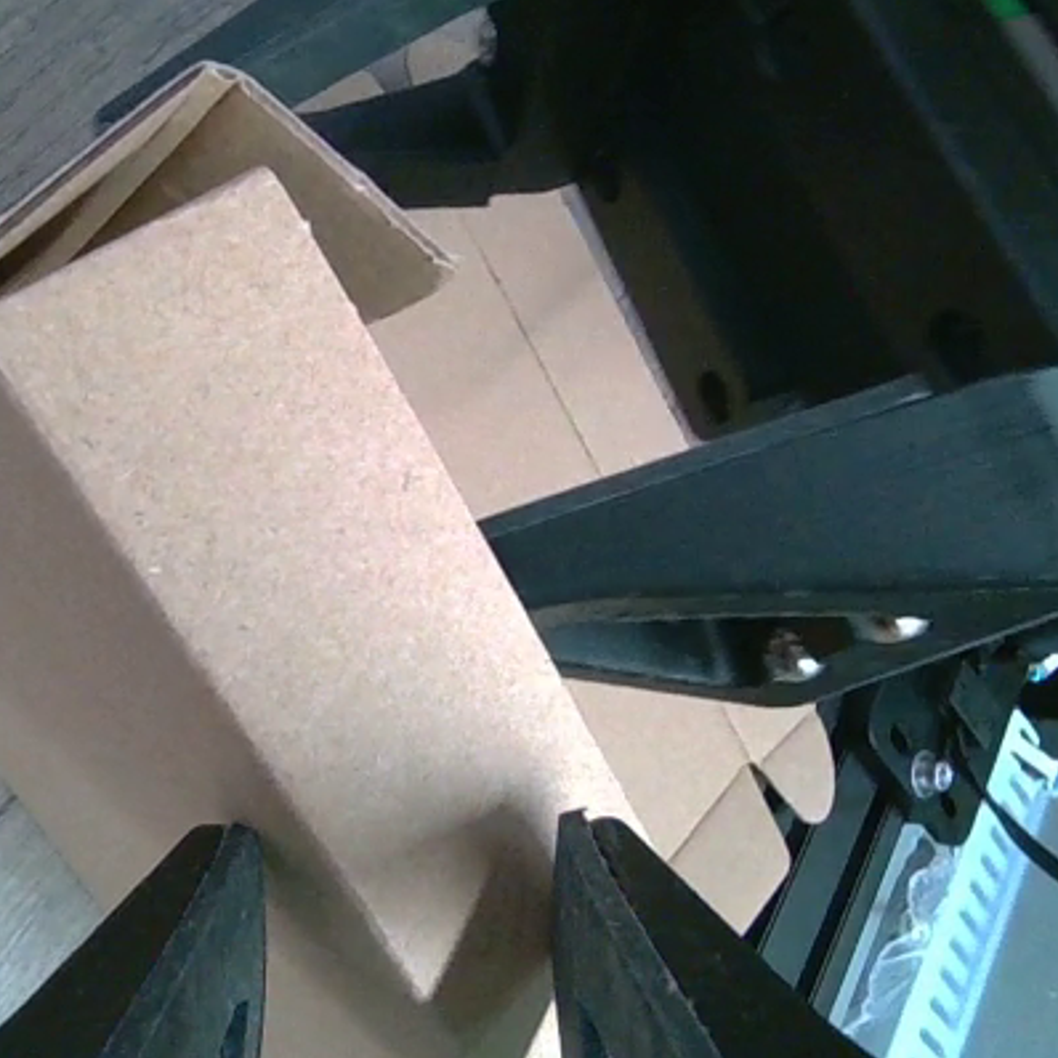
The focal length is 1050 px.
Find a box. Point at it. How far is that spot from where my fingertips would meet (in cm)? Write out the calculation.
Where the fingertips would meet: at (407, 883), depth ≈ 9.5 cm
Box: at (134, 482), depth ≈ 7.8 cm
Ahead = object depth − fingertip depth = 7.8 − 9.5 = -1.7 cm
Right of the fingertips ≈ -2.0 cm
Down from the fingertips ≈ -3.6 cm
Distance = √(ahead² + right² + down²) = √((-1.7)² + (-2.0)² + (-3.6)²) = 4.5 cm
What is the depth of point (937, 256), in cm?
10.1
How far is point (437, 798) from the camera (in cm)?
8.9
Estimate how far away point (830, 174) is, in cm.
11.3
